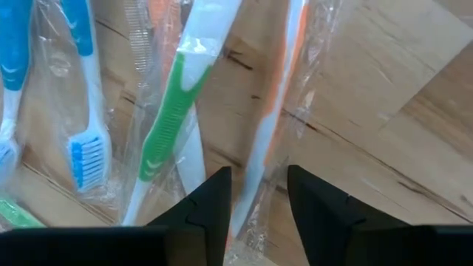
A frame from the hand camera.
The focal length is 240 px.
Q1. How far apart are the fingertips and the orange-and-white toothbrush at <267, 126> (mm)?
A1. 29

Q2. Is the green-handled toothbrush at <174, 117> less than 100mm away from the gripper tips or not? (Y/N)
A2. Y

